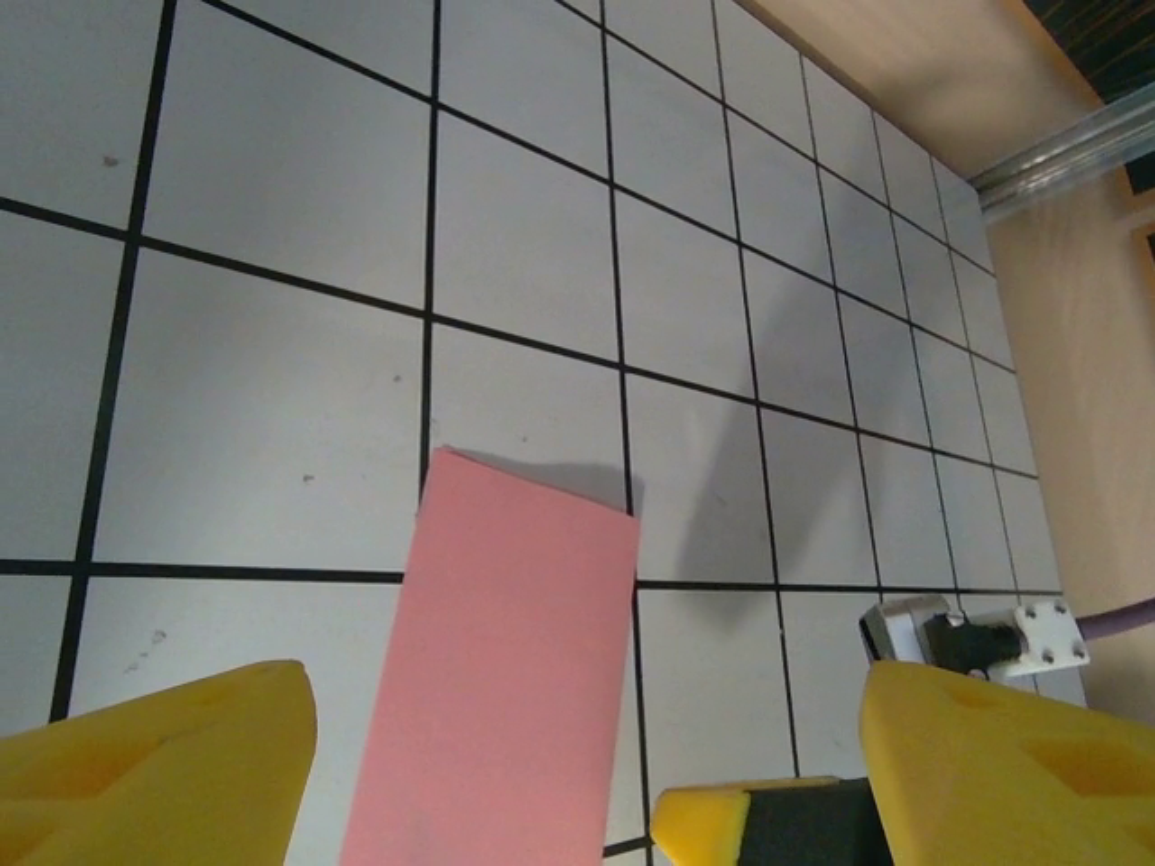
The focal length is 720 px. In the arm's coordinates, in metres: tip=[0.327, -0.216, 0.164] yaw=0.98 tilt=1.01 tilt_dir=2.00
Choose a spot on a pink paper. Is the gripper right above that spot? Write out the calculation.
Pink paper: pixel (488, 765)
Where the gripper would land: (243, 691)
Error right in the image ~ 0.084 m
Error up in the image ~ -0.024 m
Image right, in the arm's axes = (cos(yaw), sin(yaw)) = (cos(0.98), sin(0.98)) = (0.557, 0.830)
Image up, in the arm's axes = (-sin(yaw), cos(yaw)) = (-0.830, 0.557)
Move = error right * image right + error up * image up = 0.084 * (0.557, 0.830) + (-0.024) * (-0.830, 0.557) = (0.067, 0.056) m
Target = tip + move = (0.327, -0.216) + (0.067, 0.056) = (0.394, -0.160) m
Distance to move = sqrt(0.067**2 + 0.056**2) = 0.087 m
Lined up (within 0.02 m)? 0.087 >= 0.02, so no
